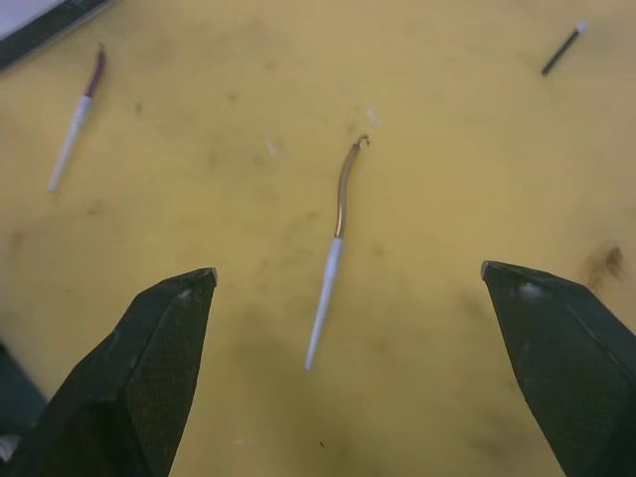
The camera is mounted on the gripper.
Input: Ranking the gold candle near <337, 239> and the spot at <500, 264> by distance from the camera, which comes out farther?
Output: gold candle near <337, 239>
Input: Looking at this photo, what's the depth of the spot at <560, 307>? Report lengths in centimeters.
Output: 7.2
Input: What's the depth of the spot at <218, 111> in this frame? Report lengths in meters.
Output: 0.157
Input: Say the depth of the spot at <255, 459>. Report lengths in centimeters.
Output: 9.4
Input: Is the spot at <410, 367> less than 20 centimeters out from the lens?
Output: yes
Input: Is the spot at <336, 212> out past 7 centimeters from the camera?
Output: yes
